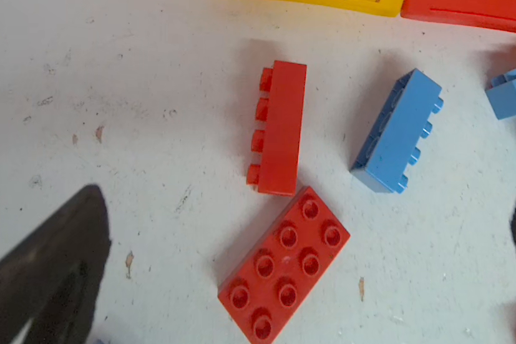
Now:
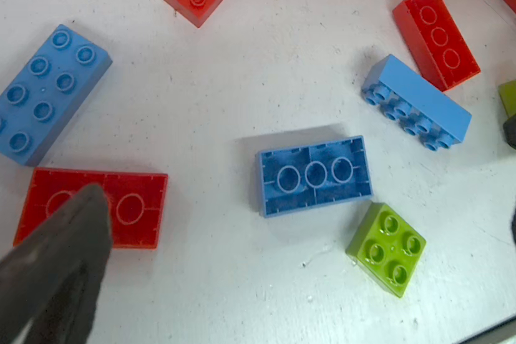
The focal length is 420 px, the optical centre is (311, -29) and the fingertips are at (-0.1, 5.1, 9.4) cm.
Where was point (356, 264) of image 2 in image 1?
out of view
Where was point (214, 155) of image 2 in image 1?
out of view
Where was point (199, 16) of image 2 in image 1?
[262, 340]
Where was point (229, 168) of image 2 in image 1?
out of view
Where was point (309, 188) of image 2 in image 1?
out of view
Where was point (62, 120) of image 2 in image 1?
out of view
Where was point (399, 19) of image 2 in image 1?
out of view
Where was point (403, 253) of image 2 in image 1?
out of view
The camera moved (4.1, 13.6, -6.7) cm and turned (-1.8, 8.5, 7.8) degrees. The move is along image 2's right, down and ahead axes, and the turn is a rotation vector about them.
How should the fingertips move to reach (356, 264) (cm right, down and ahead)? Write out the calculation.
Same point in image 1: out of view, so can't triangulate
Estimated depth ≈ 24.5 cm
Right of the camera ≈ 2.6 cm
Down from the camera ≈ 16.0 cm
Offset = (right, down, depth) − fingertips = (2.6, 16.0, 24.5) − (-0.1, 5.1, 9.4) = (2.7, 10.9, 15.1) cm
Would closing now pinch that exact spot? no
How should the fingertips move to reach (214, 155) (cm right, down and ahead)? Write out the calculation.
Same point in image 1: out of view, so can't triangulate
Estimated depth ≈ 25.0 cm
Right of the camera ≈ -5.8 cm
Down from the camera ≈ 10.2 cm
Offset = (right, down, depth) − fingertips = (-5.8, 10.2, 25.0) − (-0.1, 5.1, 9.4) = (-5.7, 5.1, 15.6) cm
Would closing now pinch that exact spot? no
